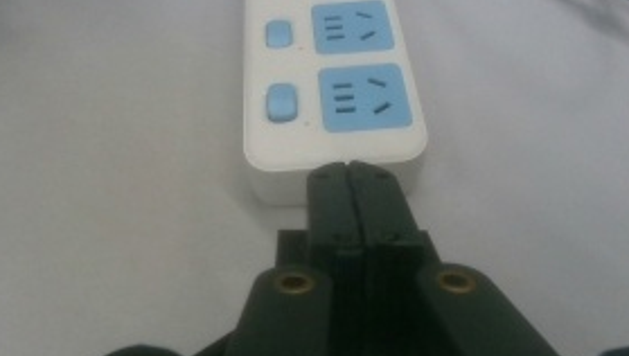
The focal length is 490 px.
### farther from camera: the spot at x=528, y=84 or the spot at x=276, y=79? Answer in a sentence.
The spot at x=528, y=84 is the more distant one.

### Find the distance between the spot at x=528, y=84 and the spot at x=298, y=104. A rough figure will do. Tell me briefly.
~12 cm

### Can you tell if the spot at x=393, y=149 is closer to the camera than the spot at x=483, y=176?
yes

